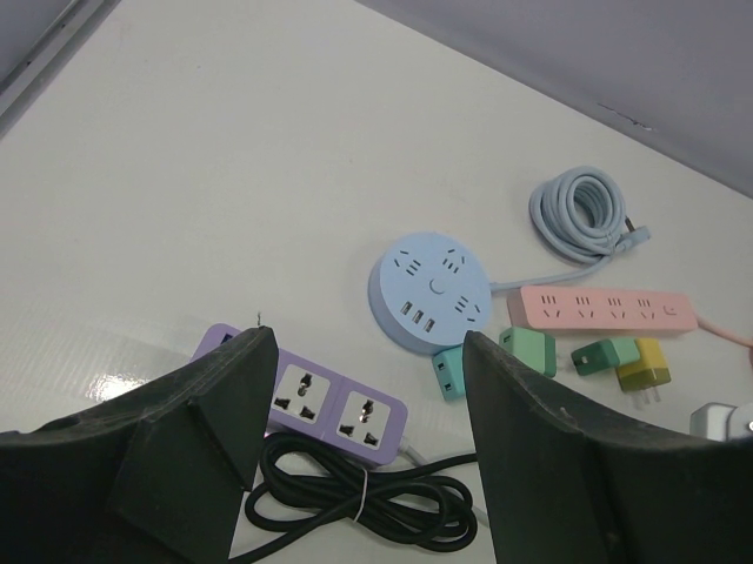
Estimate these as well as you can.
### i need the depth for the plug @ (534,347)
41.4 centimeters.

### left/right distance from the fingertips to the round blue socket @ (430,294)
I'd say 4.4 centimeters right.

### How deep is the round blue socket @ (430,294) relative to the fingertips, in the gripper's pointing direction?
About 16.3 centimeters along the axis.

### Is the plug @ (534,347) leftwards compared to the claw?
no

